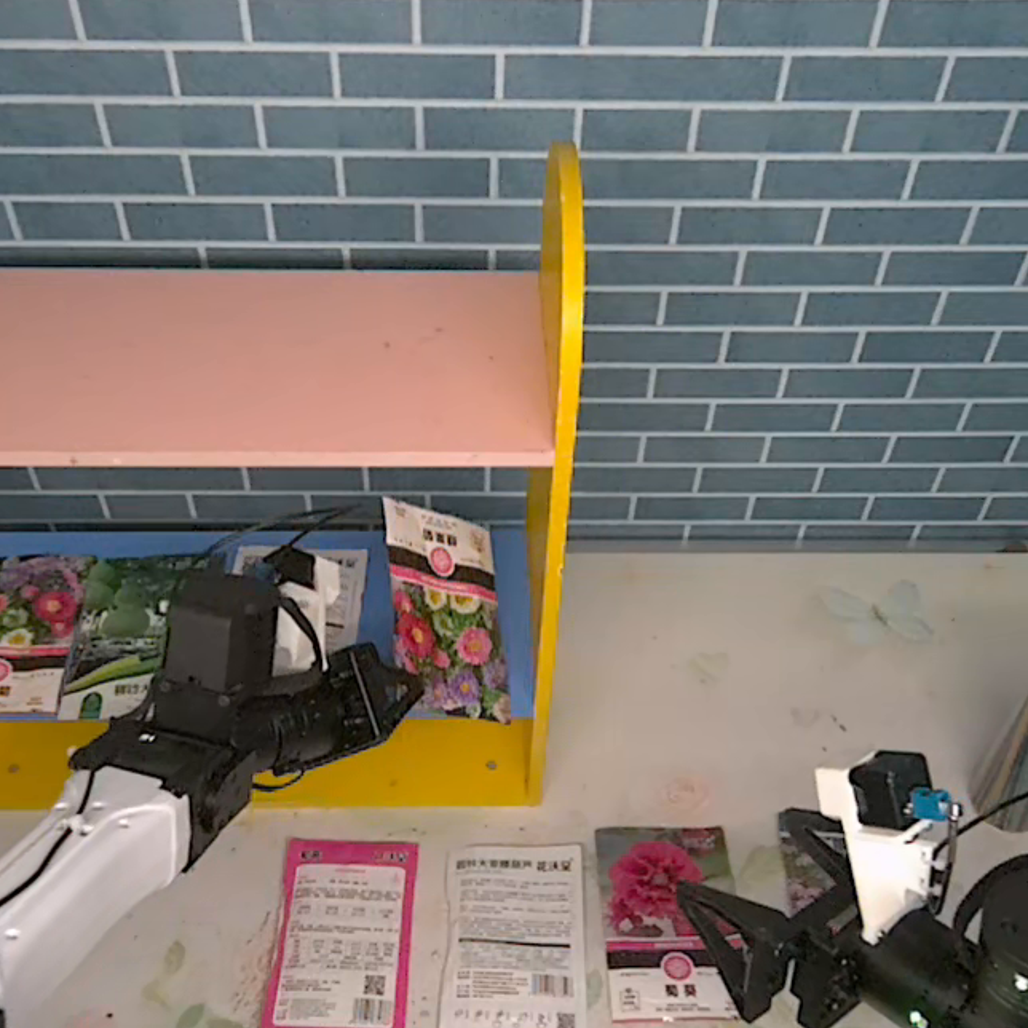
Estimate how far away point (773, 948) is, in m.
0.576
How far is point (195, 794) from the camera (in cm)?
62.4
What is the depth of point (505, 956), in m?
0.934
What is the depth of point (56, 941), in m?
0.524
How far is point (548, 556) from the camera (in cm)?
79.8
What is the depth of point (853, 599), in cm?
120.6
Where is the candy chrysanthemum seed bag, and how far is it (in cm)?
(5, 648), 96.1 cm
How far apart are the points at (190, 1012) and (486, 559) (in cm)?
42.8
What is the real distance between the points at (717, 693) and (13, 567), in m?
0.647
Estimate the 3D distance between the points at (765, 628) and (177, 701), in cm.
65.7
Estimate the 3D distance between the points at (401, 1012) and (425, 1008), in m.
0.021
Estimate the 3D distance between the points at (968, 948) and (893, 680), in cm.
63.3
